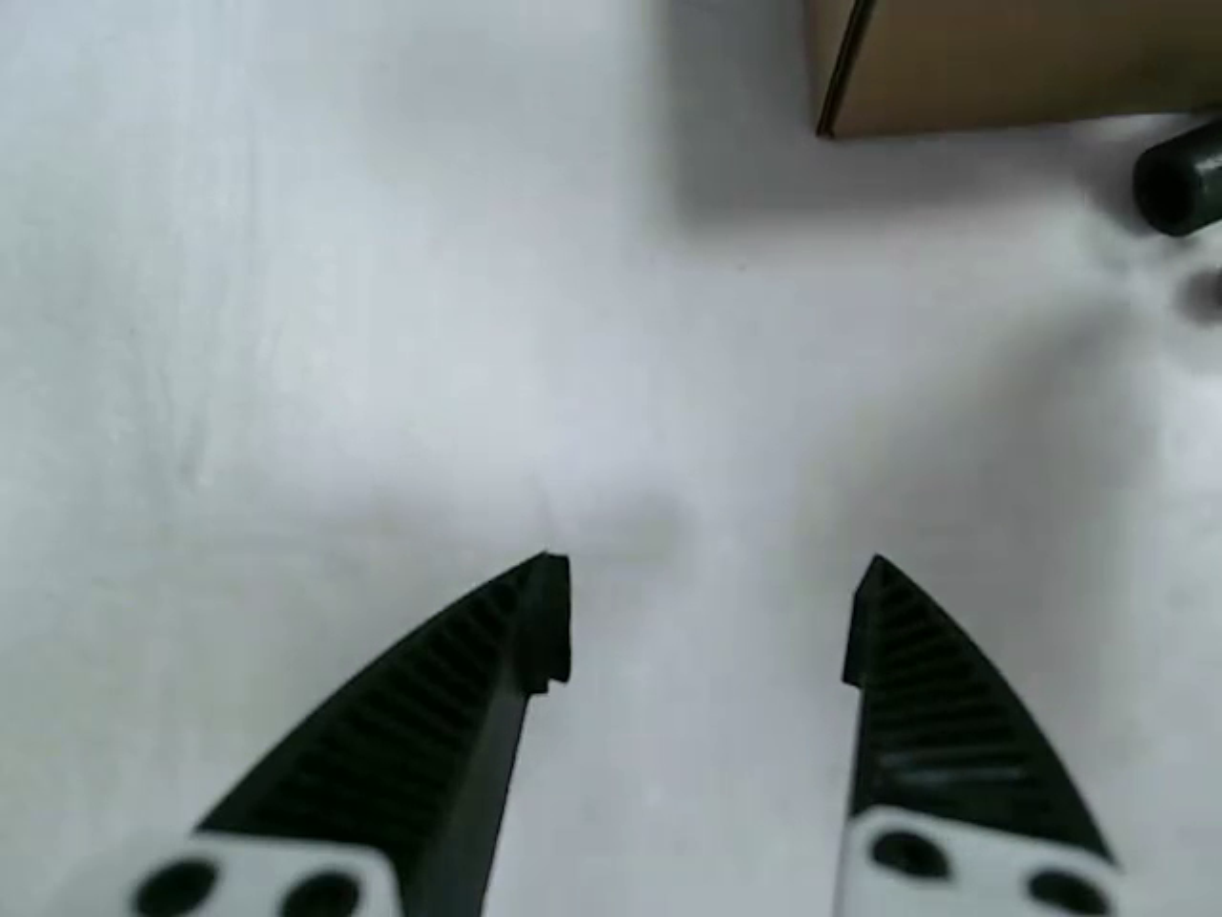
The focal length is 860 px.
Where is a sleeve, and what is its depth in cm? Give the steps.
Location: (1184, 172)
Edges: (1177, 136), (1177, 235)
Size in the image = 235 - 136 = 99 px
Real size ≈ 1.8 cm
Depth = focal length · real size / size in the image = 860 · 1.8 / 99 = 15.6 cm
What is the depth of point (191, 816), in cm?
16.5
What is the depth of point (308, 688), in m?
0.168
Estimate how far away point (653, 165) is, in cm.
18.6
